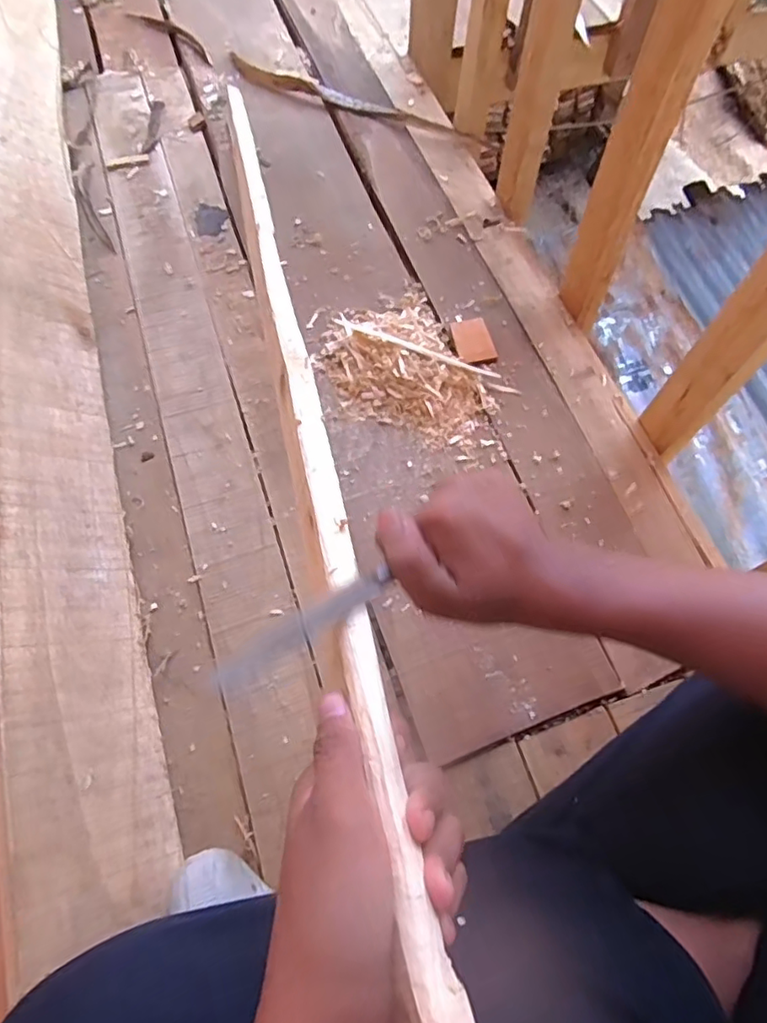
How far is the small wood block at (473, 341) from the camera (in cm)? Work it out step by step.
Edge pixels: (467, 319), (479, 364)
Real size ≈ 5.6 cm
Size in pixels = √((479 − 467)² + (364 − 319)²) = 47 px
Focal length ≈ 590 px
Depth = focal length × real size / size in pixels = 590 × 5.6 / 47 = 70.3 cm
